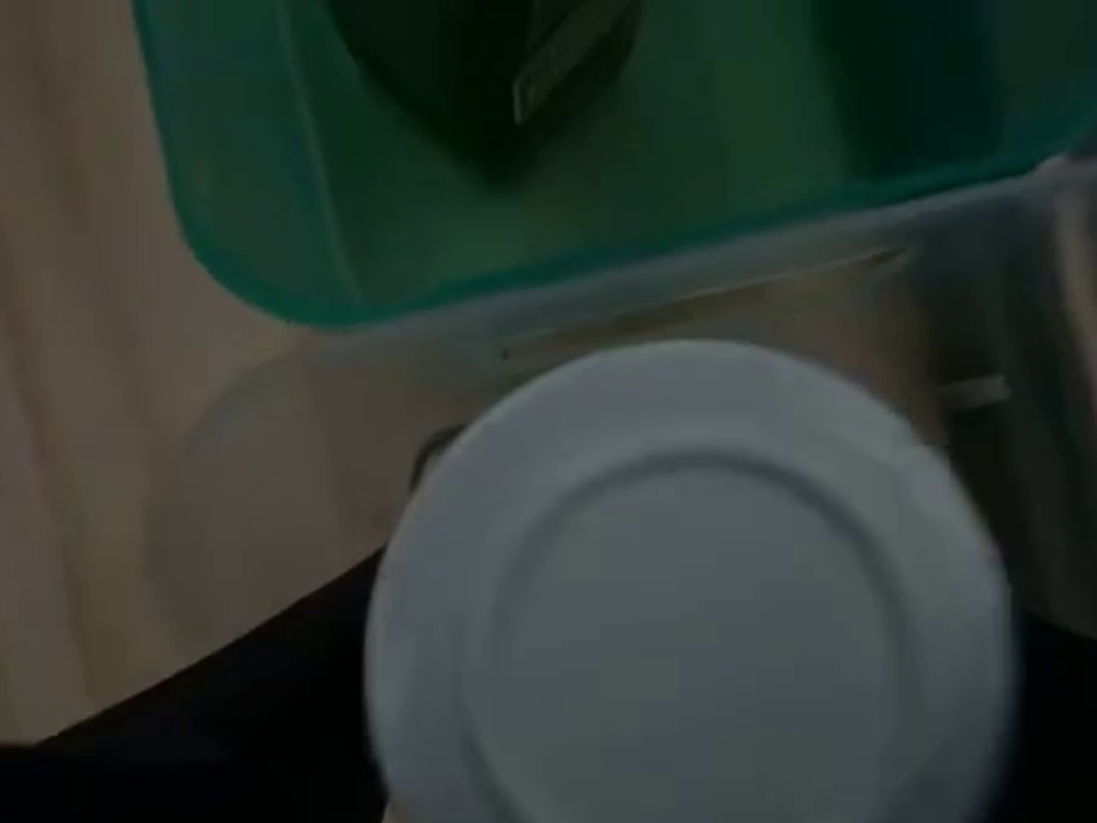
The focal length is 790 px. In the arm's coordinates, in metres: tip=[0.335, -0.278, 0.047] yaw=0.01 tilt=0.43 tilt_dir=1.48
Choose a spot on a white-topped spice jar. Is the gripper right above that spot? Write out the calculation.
White-topped spice jar: pixel (688, 603)
Where the gripper would land: (642, 573)
Offset right in the picture ≈ -0.003 m
Offset up in the picture ≈ 0.003 m
Picture right, in the arm's axes = (cos(yaw), sin(yaw)) = (cos(0.01), sin(0.01)) = (1.000, 0.010)
Picture up, in the arm's axes = (-sin(yaw), cos(yaw)) = (-0.010, 1.000)
Move = offset right × picture right + offset up × picture up = -0.003 × (1.000, 0.010) + 0.003 × (-0.010, 1.000) = (-0.003, 0.003) m
Target = tip + move = (0.335, -0.278) + (-0.003, 0.003) = (0.332, -0.275) m
Distance to move = √((-0.003)² + 0.003²) = 0.004 m
Lined up (within 0.02 m)? 0.004 < 0.02, so yes
